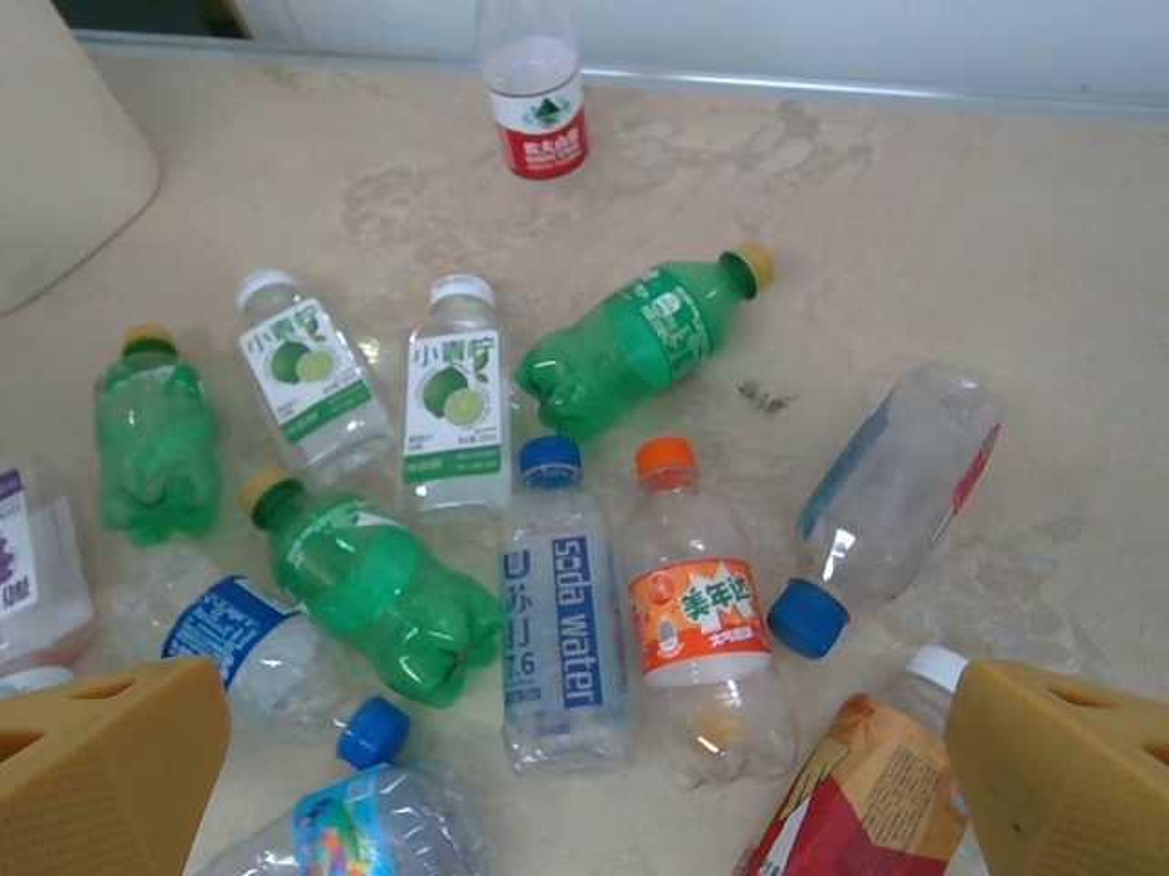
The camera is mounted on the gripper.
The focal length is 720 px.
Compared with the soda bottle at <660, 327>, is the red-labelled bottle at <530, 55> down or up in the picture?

Up

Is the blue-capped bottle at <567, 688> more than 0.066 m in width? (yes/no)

No

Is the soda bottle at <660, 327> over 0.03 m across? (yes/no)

Yes

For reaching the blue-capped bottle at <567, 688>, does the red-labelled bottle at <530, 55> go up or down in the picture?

Down

